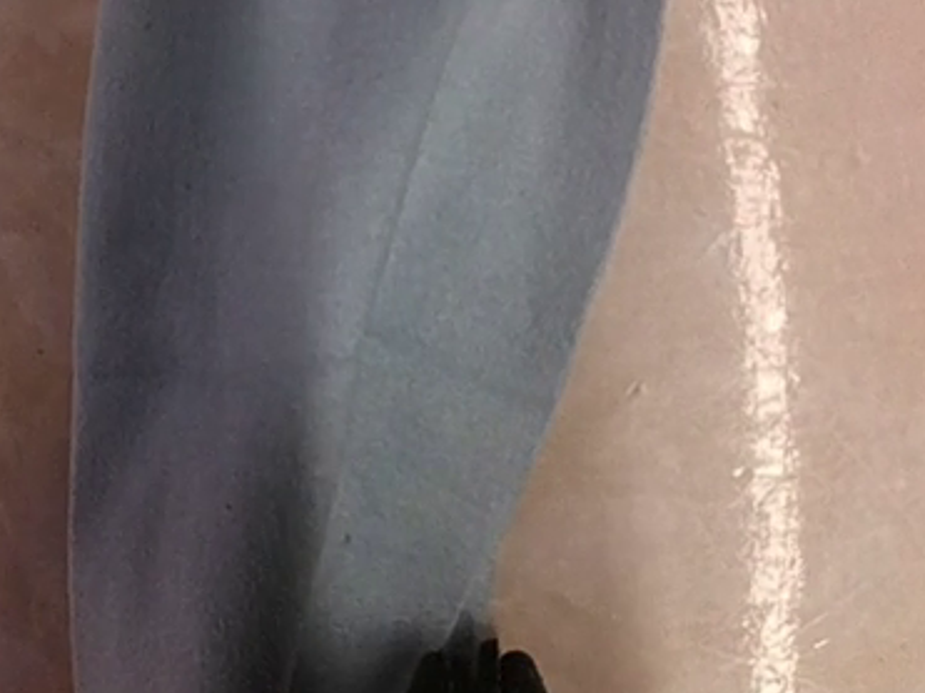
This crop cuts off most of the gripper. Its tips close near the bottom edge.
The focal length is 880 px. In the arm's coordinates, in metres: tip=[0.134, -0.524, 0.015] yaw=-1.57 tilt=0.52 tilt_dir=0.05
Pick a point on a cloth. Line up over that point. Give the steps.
Cloth: at (370, 93)
Going straight down, the gripper lands at: (476, 666)
Error right in the image ~ -0.011 m
Error up in the image ~ 0.070 m
Image right, in the arm's axes = (cos(yaw), sin(yaw)) = (cos(-1.57), sin(-1.57)) = (0.001, -1.000)
Image up, in the arm's axes = (-sin(yaw), cos(yaw)) = (1.000, 0.001)
Move = error right * image right + error up * image up = -0.011 * (0.001, -1.000) + 0.070 * (1.000, 0.001) = (0.070, 0.011) m
Target = tip + move = (0.134, -0.524) + (0.070, 0.011) = (0.204, -0.513) m
Length of the move = sqrt(0.070**2 + 0.011**2) = 0.071 m
Lined up before the move (within 0.02 m)? 0.071 >= 0.02, so no
